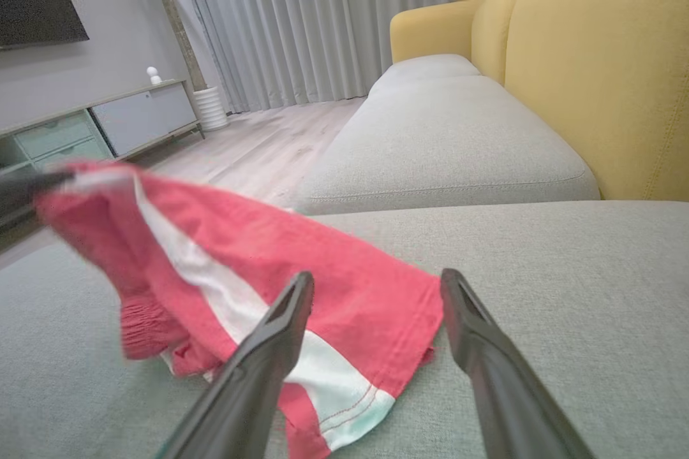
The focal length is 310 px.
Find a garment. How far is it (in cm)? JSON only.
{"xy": [250, 255], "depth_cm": 21.6}
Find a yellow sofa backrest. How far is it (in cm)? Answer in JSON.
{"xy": [633, 96], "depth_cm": 45.3}
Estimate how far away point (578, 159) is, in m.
0.544
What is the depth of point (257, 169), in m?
1.828
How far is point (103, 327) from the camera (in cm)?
28.6
